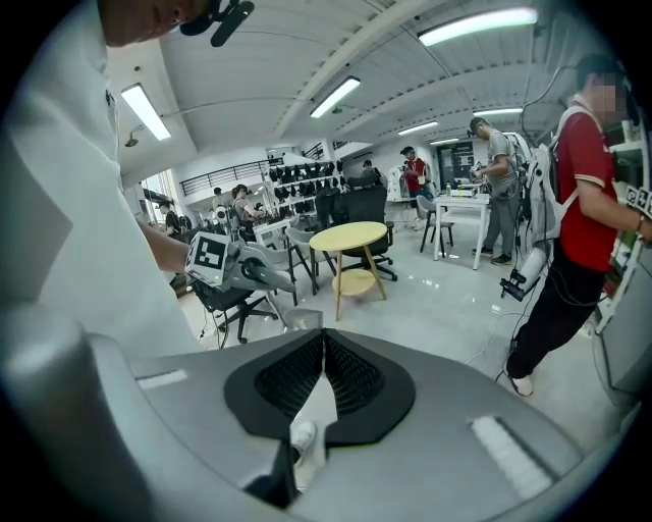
### Does the photo show a round yellow table? Write 1 for yes and 0 for no.
1

